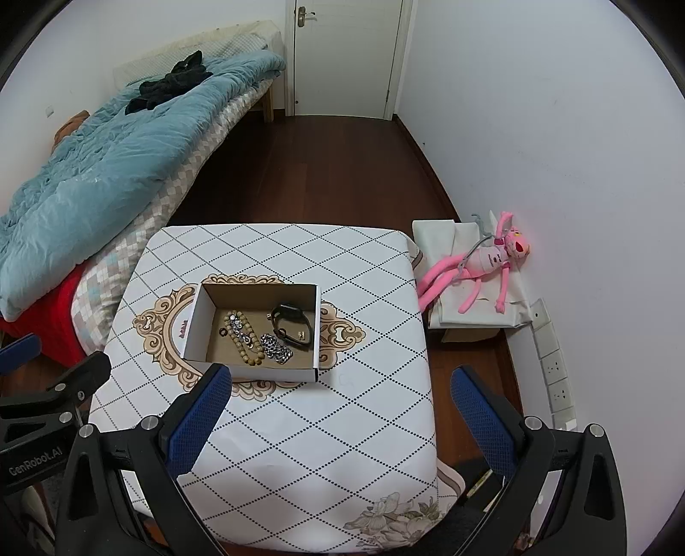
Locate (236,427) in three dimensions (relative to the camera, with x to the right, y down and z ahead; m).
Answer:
(-0.142, 0.185, 0.303)

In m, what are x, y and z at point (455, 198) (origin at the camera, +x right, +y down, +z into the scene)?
(0.557, -0.448, 1.142)

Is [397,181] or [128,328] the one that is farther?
[397,181]

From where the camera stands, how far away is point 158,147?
1.611ft

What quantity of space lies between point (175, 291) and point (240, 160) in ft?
4.422

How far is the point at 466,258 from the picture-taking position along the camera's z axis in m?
0.782

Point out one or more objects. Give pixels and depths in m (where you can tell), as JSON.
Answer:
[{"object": "white door", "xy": [346, 56]}, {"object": "pink plush toy", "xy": [483, 264], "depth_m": 0.747}, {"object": "blue quilt", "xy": [106, 163]}, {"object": "small open cardboard box", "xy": [256, 369], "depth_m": 0.295}, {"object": "small dark ring", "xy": [222, 332]}, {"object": "silver chain", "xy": [277, 348]}]

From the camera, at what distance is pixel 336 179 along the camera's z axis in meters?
1.345

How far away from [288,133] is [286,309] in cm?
178.6

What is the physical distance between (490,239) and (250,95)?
53.71 inches

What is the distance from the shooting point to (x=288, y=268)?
452mm

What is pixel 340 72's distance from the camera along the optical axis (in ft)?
5.111

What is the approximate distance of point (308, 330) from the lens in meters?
0.390

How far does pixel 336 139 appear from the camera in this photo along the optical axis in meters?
1.635

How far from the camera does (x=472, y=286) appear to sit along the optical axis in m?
0.782

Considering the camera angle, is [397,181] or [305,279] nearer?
[305,279]

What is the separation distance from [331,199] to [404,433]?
1.144 meters

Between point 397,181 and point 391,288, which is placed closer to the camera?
point 391,288
